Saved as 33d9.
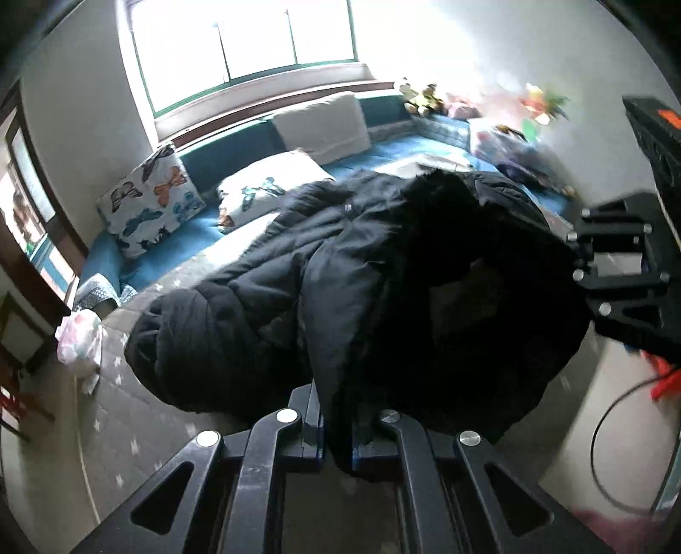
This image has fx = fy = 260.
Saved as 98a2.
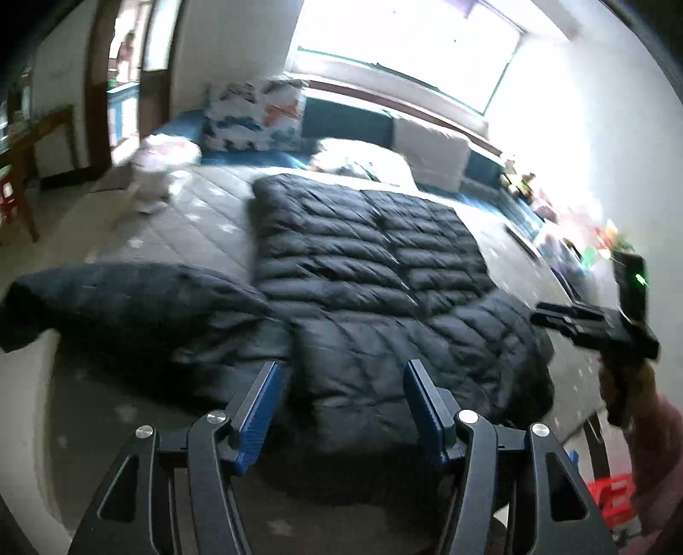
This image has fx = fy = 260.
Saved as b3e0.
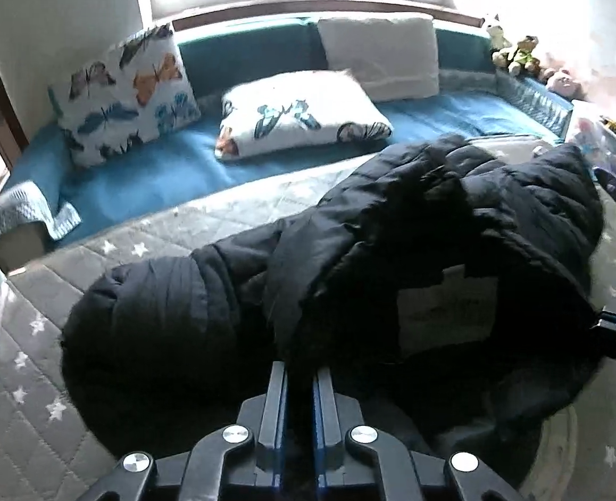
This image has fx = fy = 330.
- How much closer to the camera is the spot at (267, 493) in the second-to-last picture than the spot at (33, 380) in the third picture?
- 0.07 m
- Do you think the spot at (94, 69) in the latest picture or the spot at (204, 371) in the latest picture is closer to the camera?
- the spot at (204, 371) in the latest picture
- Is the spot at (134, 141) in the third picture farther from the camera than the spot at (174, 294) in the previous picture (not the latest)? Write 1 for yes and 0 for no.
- 1
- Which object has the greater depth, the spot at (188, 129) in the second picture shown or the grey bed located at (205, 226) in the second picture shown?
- the spot at (188, 129) in the second picture shown
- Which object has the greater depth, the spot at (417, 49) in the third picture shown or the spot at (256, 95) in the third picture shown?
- the spot at (417, 49) in the third picture shown
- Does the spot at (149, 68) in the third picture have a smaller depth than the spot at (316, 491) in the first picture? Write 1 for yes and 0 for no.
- 0
